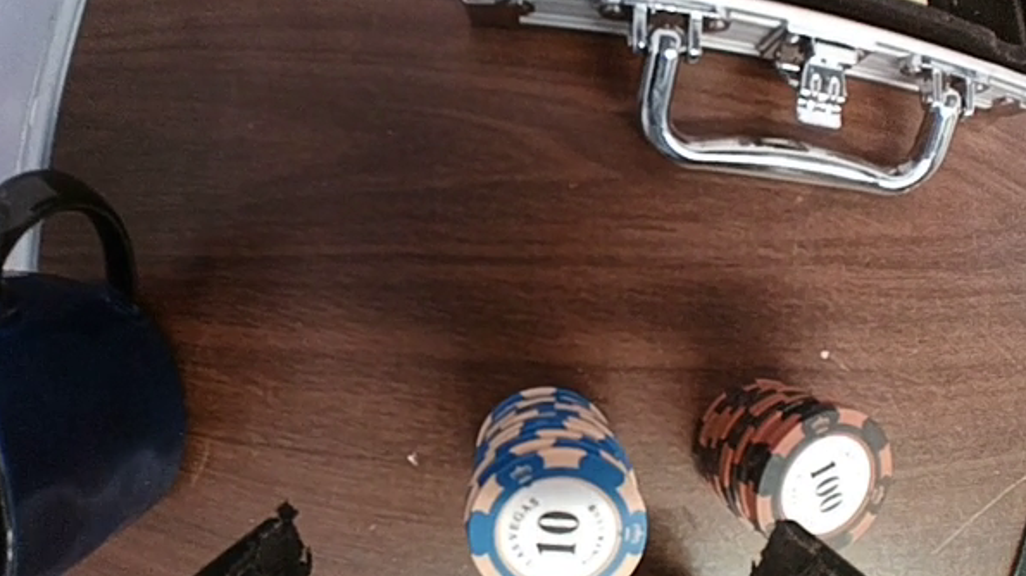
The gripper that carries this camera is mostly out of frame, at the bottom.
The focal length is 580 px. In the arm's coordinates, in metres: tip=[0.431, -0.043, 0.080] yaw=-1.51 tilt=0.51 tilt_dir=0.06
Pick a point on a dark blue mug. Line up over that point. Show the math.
Dark blue mug: pixel (69, 388)
Where the gripper would land: (529, 516)
Error right in the image ~ -0.108 m
Error up in the image ~ 0.023 m
Image right, in the arm's axes = (cos(yaw), sin(yaw)) = (cos(-1.51), sin(-1.51)) = (0.061, -0.998)
Image up, in the arm's axes = (-sin(yaw), cos(yaw)) = (0.998, 0.061)
Move = error right * image right + error up * image up = -0.108 * (0.061, -0.998) + 0.023 * (0.998, 0.061) = (0.016, 0.109) m
Target = tip + move = (0.431, -0.043) + (0.016, 0.109) = (0.447, 0.066) m
Distance to move = sqrt(0.016**2 + 0.109**2) = 0.110 m
Lined up before moving (within 0.02 m)? 0.110 >= 0.02, so no
